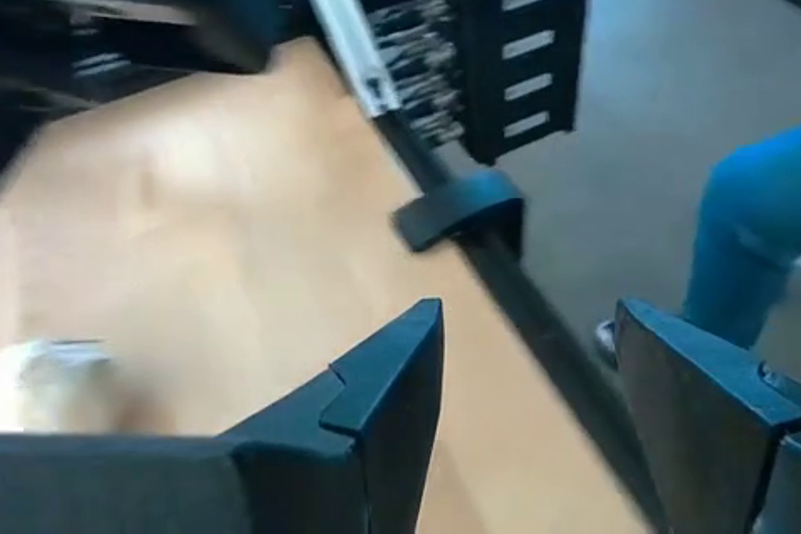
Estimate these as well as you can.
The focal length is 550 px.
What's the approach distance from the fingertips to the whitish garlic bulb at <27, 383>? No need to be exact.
I'd say 5 cm.
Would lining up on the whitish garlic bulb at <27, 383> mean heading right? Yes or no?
no
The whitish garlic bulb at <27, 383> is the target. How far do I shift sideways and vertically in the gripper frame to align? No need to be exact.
Move the gripper 16 cm left and 5 cm down.
